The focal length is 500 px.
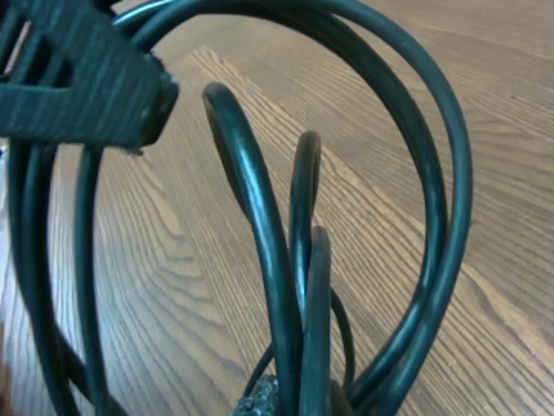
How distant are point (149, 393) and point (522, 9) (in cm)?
53.1

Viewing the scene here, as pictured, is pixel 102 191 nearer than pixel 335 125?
No

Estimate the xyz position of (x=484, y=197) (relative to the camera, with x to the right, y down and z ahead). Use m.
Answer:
(0.154, -0.008, 0.361)

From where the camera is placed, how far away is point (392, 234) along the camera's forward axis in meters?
0.373

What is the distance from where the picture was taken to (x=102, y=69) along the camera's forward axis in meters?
0.094

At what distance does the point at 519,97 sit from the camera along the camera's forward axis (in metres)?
0.428

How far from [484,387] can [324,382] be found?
0.747 ft

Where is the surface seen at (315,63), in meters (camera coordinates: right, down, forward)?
(0.050, -0.183, 0.634)

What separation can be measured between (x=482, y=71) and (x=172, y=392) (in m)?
0.401

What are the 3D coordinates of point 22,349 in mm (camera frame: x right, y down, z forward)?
(-226, 126, 454)

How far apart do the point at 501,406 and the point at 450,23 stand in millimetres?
460

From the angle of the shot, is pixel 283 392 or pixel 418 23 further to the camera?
pixel 418 23

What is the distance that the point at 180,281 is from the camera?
432 mm

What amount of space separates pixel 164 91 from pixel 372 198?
328 millimetres

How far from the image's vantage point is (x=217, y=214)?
0.483 m

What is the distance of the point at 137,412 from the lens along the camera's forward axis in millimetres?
350

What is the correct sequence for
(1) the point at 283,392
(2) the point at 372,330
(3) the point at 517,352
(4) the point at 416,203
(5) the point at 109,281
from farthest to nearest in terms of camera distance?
1. (5) the point at 109,281
2. (4) the point at 416,203
3. (2) the point at 372,330
4. (3) the point at 517,352
5. (1) the point at 283,392

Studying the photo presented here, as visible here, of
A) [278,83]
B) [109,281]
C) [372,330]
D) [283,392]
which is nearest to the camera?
[283,392]

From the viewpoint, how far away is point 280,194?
0.466m

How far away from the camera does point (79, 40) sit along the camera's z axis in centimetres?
9.2

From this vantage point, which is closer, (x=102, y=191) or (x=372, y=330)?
(x=372, y=330)

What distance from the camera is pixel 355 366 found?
30.5 cm

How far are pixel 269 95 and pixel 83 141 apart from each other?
54.0cm
